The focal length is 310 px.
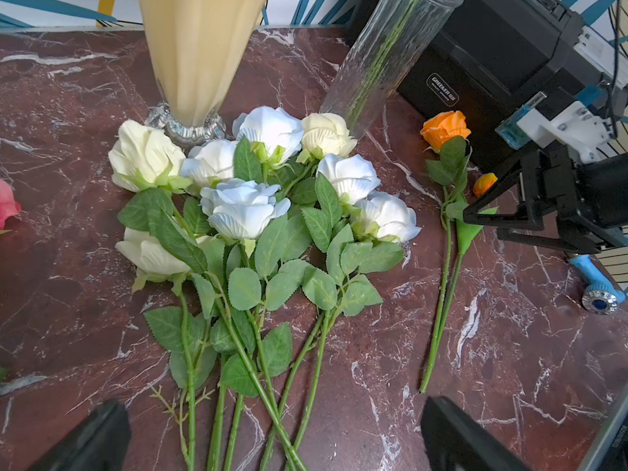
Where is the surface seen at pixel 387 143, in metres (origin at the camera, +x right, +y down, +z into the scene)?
(0.115, -0.140, 0.523)

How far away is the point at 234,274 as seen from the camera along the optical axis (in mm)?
249

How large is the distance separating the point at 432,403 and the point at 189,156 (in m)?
0.31

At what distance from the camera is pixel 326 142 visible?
0.39 metres

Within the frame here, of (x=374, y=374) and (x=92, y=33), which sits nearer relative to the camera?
(x=374, y=374)

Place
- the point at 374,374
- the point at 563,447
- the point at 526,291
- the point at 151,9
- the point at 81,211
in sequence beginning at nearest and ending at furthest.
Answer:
1. the point at 151,9
2. the point at 81,211
3. the point at 374,374
4. the point at 563,447
5. the point at 526,291

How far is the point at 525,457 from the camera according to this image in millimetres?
383

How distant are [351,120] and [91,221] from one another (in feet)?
1.12

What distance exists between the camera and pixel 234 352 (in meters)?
0.27

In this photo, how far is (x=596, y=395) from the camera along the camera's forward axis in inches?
18.73

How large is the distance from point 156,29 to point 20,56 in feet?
0.75

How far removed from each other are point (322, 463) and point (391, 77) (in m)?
0.40

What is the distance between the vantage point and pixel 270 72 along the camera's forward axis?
0.48m

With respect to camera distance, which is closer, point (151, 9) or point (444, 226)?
point (151, 9)

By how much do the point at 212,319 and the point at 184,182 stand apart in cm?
12.8

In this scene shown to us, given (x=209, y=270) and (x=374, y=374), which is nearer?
(x=209, y=270)

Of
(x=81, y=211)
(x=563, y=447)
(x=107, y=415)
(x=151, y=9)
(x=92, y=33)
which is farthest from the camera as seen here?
(x=563, y=447)

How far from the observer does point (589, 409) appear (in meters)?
0.46

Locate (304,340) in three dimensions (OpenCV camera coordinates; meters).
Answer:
(-0.012, 0.102, 0.325)

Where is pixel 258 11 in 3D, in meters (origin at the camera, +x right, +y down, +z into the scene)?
(-0.044, -0.163, 0.236)

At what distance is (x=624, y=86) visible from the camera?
0.47 metres

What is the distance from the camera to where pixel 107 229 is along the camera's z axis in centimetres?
28.3

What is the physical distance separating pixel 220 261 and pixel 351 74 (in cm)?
28.0
